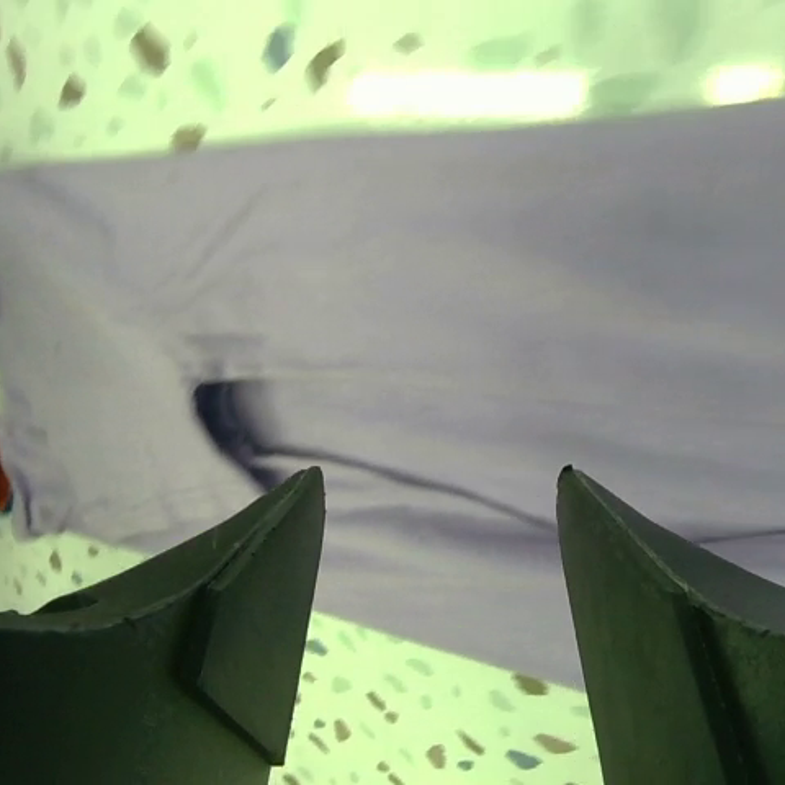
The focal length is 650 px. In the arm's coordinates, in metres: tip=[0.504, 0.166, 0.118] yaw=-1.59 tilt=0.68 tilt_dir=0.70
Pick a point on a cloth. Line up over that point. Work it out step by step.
Cloth: pixel (695, 306)
Going straight down, the gripper lands at: (573, 359)
Gap right in the picture ~ 0.040 m
Gap up in the picture ~ 0.025 m
Picture right, in the arm's axes = (cos(yaw), sin(yaw)) = (cos(-1.59), sin(-1.59)) = (-0.019, -1.000)
Picture up, in the arm's axes = (-sin(yaw), cos(yaw)) = (1.000, -0.019)
Move = gap right * picture right + gap up * picture up = 0.040 * (-0.019, -1.000) + 0.025 * (1.000, -0.019) = (0.024, -0.040) m
Goal = tip + move = (0.504, 0.166) + (0.024, -0.040) = (0.528, 0.126) m
Distance to move = sqrt(0.024**2 + (-0.040)**2) = 0.047 m
Already lined up (within 0.02 m)? 0.047 >= 0.02, so no
